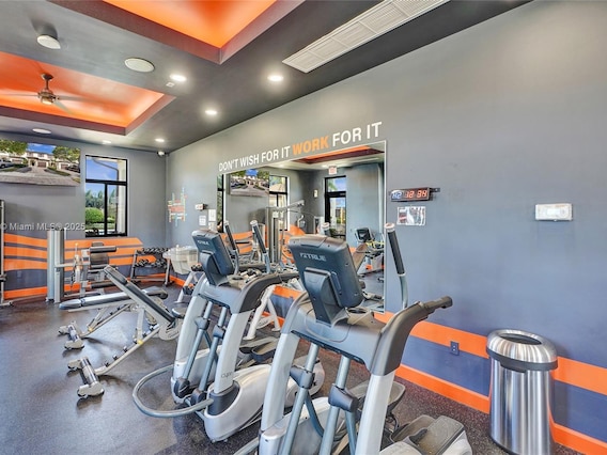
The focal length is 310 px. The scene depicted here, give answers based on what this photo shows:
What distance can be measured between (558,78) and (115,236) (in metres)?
7.41

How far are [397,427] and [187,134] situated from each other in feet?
17.2

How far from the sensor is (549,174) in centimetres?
219

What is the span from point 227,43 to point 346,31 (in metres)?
1.13

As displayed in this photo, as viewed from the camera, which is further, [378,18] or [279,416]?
[378,18]

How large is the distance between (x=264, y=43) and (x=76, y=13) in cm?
139

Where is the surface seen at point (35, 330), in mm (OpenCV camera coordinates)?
(-3519, 1354, 3964)

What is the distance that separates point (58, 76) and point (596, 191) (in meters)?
5.47

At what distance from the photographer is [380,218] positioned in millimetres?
3342

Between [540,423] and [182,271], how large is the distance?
5.24 meters

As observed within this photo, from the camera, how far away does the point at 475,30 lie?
8.12ft

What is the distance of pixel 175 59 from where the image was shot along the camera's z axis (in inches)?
114

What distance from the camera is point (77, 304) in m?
3.07

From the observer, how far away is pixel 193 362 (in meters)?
2.43

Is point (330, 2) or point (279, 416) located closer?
point (279, 416)

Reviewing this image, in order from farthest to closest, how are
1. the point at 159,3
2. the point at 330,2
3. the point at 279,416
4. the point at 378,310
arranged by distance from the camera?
the point at 378,310 → the point at 159,3 → the point at 330,2 → the point at 279,416

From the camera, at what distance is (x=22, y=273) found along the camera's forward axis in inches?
218

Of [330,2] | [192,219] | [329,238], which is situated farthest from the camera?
[192,219]

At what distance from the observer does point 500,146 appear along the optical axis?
2.38 m

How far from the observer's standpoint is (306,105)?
3795mm

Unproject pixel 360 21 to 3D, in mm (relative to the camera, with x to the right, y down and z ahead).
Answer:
(422, -1533, 2350)

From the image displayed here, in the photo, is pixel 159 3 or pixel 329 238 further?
pixel 159 3

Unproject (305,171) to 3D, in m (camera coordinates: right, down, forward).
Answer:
(0.01, -0.74, 4.13)
